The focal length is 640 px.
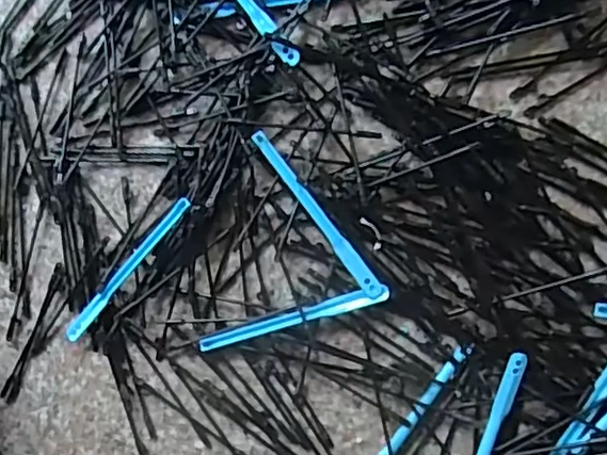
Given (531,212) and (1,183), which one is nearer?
(531,212)

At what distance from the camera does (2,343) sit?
0.50m

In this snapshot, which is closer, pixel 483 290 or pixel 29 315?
pixel 483 290

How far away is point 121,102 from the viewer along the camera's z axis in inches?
18.92

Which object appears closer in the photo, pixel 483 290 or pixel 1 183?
pixel 483 290

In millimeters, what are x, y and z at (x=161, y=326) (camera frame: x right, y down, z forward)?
(-109, 76, 482)

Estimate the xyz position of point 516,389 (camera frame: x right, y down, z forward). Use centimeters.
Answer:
(14.5, 11.1, 43.9)

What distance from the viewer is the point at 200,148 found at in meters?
0.47

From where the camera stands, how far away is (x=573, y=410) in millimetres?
435

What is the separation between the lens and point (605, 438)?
42.5 centimetres

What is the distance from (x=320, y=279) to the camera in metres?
0.47

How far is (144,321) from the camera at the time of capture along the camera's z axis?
18.81 inches

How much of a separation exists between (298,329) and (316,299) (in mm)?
25

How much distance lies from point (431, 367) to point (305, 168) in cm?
17.0

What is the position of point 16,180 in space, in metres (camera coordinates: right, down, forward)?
(-0.226, -0.037, 0.494)

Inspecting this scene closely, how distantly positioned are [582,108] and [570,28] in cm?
5.4

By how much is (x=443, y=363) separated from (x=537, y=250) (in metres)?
0.10

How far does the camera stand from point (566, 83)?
0.45 meters

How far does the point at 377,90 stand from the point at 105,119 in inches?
8.03

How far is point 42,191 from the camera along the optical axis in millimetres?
491

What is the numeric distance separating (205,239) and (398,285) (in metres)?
0.14
